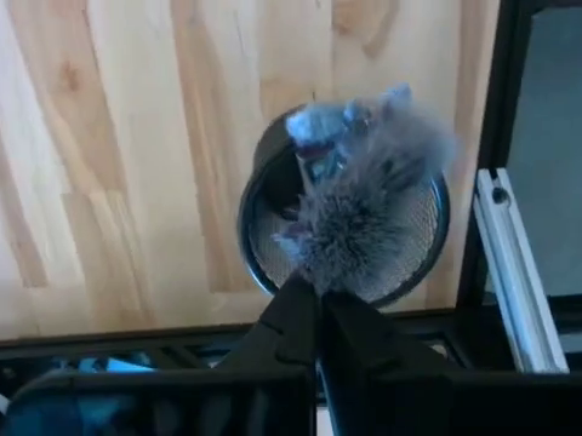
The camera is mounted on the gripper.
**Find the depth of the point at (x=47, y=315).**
From the viewpoint of this photo, the point at (x=47, y=315) is 280 mm away.

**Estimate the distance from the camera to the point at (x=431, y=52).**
Seen from the camera, the point at (x=431, y=52) lies at a depth of 226 mm.

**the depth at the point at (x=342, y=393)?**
The distance between the camera and the point at (x=342, y=393) comes out to 77 mm.

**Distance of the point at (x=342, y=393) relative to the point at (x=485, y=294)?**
The direct distance between the point at (x=485, y=294) and the point at (x=342, y=393) works out to 248 mm.

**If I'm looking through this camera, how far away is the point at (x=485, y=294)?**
The depth of the point at (x=485, y=294) is 287 mm.

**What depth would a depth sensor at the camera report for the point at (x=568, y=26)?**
The point at (x=568, y=26) lies at roughly 223 mm from the camera.

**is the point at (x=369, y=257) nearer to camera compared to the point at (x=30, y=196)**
Yes

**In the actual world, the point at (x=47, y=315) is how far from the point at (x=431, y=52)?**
The vector from the point at (x=47, y=315) to the point at (x=431, y=52) has a length of 311 mm.

